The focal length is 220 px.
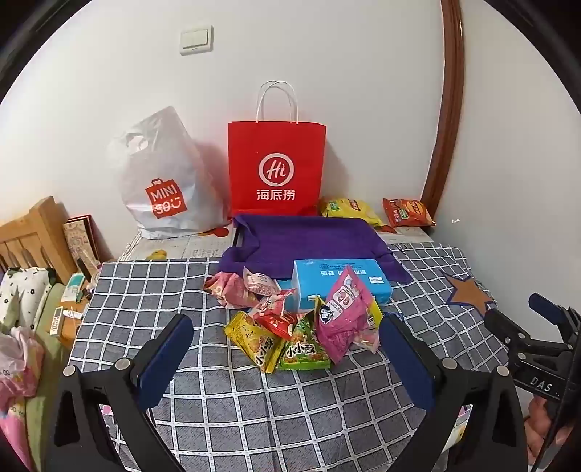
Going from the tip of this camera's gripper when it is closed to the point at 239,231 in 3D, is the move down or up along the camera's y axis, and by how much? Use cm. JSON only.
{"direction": "up", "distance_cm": 8.5}

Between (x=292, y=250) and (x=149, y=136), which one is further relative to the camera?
(x=292, y=250)

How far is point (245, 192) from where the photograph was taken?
53.6cm

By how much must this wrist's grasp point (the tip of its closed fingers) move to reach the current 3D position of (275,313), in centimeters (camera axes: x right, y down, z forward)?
(-1.6, 4.9, 17.1)

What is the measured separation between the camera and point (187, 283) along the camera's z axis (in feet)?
1.275

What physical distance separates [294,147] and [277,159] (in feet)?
0.161

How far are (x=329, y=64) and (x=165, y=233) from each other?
2.067ft

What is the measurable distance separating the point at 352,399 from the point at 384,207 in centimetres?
63.1

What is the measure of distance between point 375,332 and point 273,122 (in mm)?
465

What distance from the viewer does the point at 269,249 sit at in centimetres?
49.7

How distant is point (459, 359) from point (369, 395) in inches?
7.12

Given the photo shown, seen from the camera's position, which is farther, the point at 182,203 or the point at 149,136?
the point at 182,203

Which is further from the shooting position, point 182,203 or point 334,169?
point 334,169

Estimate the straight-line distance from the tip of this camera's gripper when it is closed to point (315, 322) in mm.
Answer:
168

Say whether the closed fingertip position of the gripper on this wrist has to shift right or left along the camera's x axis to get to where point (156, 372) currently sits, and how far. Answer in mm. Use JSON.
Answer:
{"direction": "left", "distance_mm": 49}

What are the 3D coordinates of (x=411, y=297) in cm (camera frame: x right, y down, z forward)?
(24.7, 9.0, 39.0)

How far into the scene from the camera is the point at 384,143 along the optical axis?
23.62 inches

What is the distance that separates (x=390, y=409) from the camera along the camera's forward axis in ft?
0.713

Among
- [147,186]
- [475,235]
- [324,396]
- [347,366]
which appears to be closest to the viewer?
[324,396]

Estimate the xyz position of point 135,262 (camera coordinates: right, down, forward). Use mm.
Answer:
(-322, 22, 398)

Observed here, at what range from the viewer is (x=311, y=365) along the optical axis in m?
0.252

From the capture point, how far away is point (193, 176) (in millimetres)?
448

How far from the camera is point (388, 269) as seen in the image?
422 mm

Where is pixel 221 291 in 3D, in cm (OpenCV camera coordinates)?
(-10.1, 6.0, 33.2)

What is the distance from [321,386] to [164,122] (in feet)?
1.729

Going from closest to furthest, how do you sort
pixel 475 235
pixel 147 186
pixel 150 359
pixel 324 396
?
pixel 150 359 → pixel 324 396 → pixel 147 186 → pixel 475 235

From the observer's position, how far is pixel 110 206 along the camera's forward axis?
0.586 metres
